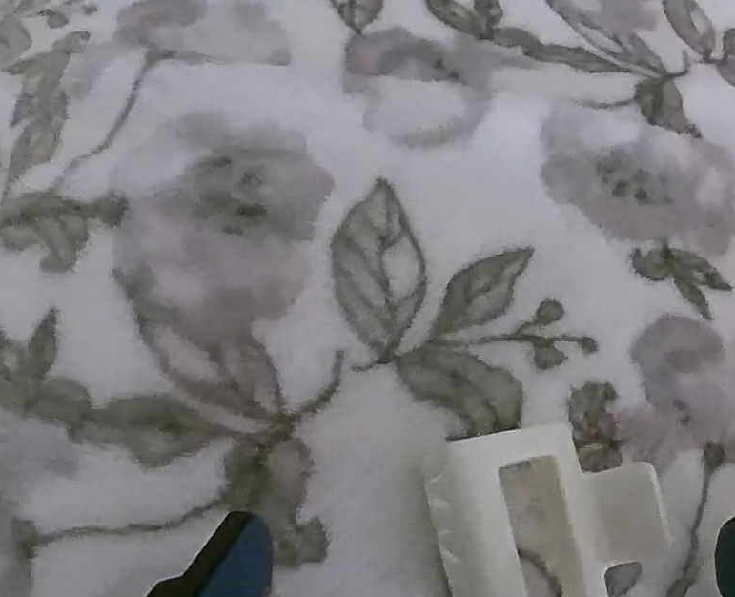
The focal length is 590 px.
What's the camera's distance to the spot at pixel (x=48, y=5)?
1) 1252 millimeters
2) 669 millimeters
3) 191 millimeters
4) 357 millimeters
3)
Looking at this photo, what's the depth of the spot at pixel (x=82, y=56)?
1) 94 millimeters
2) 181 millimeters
2)
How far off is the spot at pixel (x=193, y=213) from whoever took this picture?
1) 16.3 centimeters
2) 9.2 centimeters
1)
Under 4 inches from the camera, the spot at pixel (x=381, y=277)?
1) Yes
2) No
2)
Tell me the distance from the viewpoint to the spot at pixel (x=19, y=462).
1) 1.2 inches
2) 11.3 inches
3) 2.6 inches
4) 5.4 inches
4)
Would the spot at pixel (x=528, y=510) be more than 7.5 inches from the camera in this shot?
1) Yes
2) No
2)
